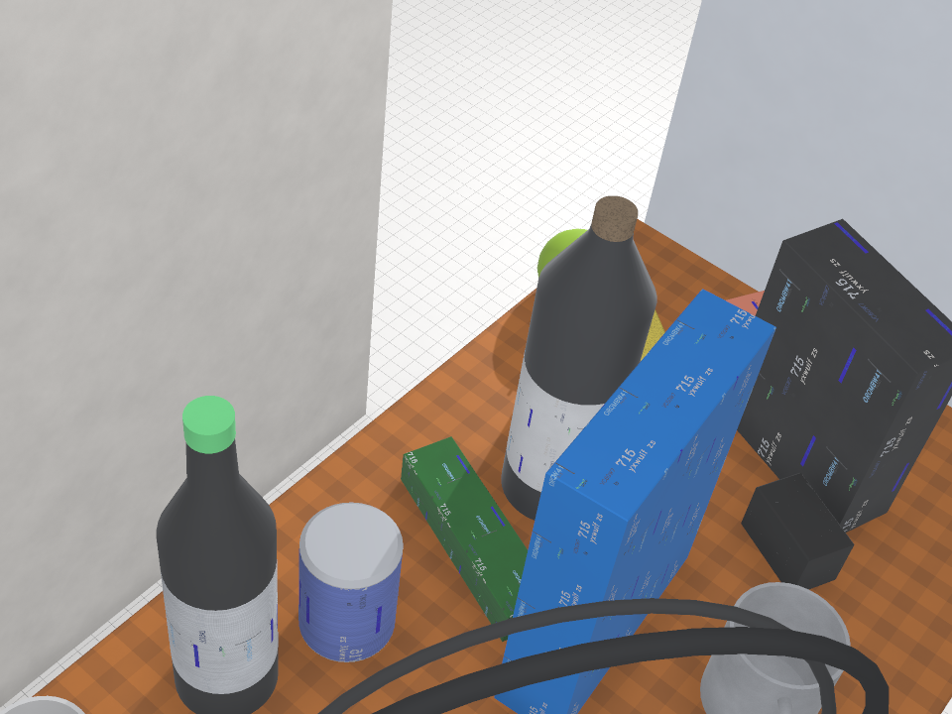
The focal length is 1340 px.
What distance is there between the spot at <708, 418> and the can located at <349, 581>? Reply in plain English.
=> Straight-line distance, the spot at <708, 418> to the can located at <349, 581>: 27.6 cm.
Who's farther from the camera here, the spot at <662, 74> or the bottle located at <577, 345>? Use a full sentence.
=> Of the two, the spot at <662, 74> and the bottle located at <577, 345>, the farther is the spot at <662, 74>.
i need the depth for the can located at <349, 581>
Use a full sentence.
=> By my estimate, the can located at <349, 581> is 93.7 cm from the camera.
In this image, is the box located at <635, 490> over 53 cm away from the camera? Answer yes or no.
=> yes
